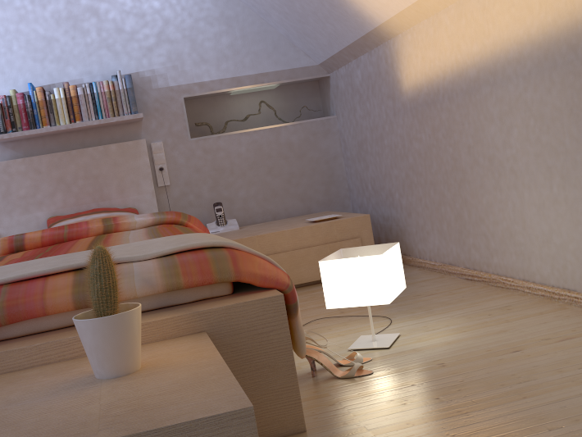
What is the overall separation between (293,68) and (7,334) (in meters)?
3.46

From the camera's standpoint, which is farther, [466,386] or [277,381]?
[466,386]

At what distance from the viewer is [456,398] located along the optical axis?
1.92 m

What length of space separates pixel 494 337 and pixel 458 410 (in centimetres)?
65

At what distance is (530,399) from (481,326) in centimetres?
76

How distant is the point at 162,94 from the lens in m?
4.71

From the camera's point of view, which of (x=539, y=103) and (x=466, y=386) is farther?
(x=539, y=103)

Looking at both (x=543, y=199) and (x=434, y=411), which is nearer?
(x=434, y=411)

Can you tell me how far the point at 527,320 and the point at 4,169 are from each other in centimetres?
323

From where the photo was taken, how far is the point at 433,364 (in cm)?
224

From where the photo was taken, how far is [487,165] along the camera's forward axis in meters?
3.14

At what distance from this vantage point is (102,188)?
4.54 metres

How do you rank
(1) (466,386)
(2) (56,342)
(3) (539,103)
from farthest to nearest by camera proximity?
1. (3) (539,103)
2. (1) (466,386)
3. (2) (56,342)

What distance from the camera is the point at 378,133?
4.29 meters

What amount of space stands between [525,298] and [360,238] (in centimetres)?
128

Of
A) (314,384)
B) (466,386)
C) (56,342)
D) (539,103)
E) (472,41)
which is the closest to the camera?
(56,342)

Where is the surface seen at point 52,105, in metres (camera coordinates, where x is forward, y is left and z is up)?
(4.37, 1.45, 0.69)

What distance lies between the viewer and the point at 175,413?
1.18 m

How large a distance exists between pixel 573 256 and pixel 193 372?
1739mm

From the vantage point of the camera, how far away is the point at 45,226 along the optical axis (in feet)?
14.7

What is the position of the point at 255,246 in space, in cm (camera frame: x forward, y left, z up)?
(393, 19, -15)

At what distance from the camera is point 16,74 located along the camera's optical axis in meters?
4.49

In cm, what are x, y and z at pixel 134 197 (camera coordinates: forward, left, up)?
(459, 100, 14)
